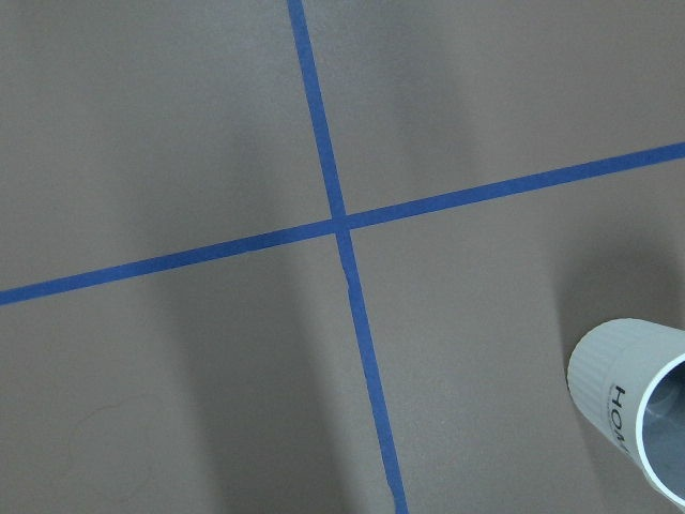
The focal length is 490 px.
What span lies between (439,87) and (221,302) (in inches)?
8.31

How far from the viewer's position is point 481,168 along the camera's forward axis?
33.4 cm

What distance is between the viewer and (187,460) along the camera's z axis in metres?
0.358

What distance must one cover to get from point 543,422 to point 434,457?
79 millimetres

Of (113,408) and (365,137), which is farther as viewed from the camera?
(113,408)

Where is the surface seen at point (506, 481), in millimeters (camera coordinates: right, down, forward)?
(113, 157, 344)

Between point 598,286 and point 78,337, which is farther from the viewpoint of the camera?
point 78,337

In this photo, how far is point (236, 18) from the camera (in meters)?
0.339

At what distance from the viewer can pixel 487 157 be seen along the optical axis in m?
0.333

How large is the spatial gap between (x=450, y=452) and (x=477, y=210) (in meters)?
0.169

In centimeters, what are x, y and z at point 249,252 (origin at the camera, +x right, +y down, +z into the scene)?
(-6.6, -0.2, 34.7)

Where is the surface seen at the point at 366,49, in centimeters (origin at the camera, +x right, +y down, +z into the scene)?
(1.5, -13.9, 33.5)

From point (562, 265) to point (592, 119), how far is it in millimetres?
98

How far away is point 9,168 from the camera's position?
13.99 inches

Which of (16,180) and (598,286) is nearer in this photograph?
(598,286)

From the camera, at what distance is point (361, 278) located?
0.343 meters

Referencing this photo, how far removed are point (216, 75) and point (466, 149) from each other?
0.585 feet

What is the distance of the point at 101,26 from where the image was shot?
0.345 m

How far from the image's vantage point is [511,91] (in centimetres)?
33.0

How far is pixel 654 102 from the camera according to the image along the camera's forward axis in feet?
1.064

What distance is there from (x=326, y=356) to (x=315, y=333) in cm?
1.8
